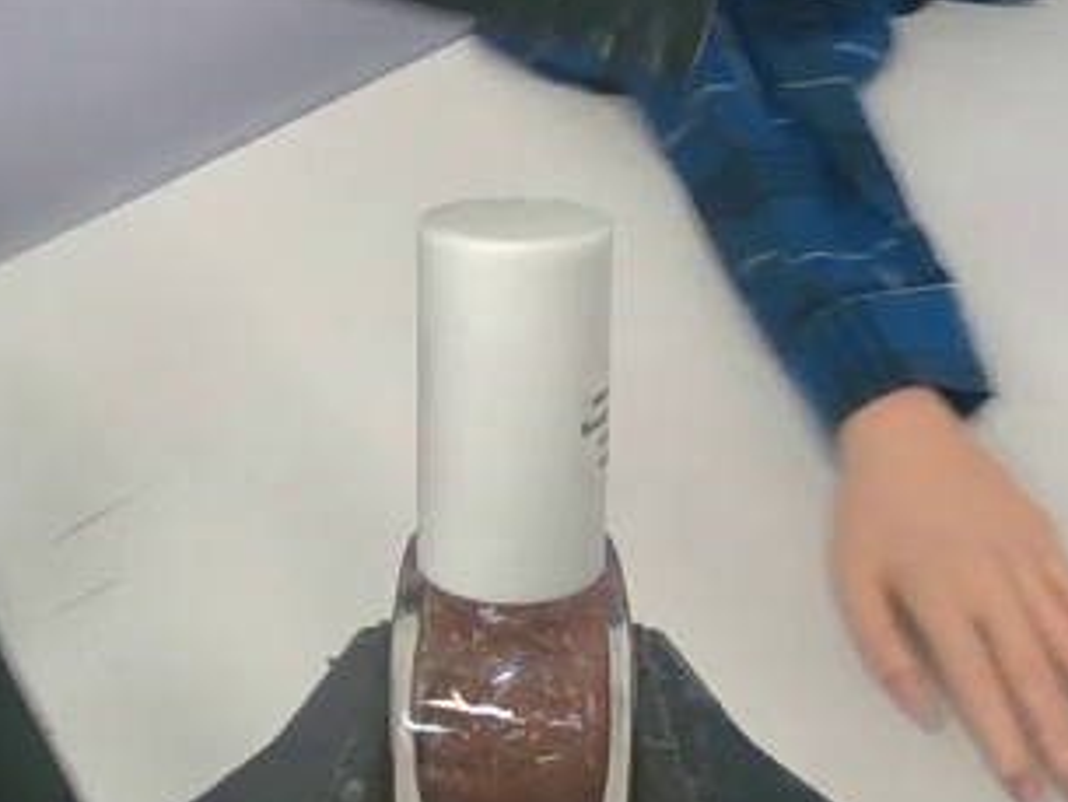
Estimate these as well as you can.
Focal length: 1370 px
teleop here, will the white cylindrical cap near (x=512, y=397) fit between the pads at 2.9 cm open?
=> yes
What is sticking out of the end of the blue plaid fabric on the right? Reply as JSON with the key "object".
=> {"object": "hand"}
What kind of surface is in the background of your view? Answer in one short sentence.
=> It is a plain, off-white flat surface.
What is the true length of the white cylindrical cap near (x=512, y=397), not its size in pixels? (Unit: cm)
=> about 3.4 cm
Which is closer to the camera if you compare the white cylindrical cap near (x=512, y=397) and the blue plaid fabric sleeve near (x=807, y=169)?
=> the white cylindrical cap
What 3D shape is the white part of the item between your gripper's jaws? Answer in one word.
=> Cylinder
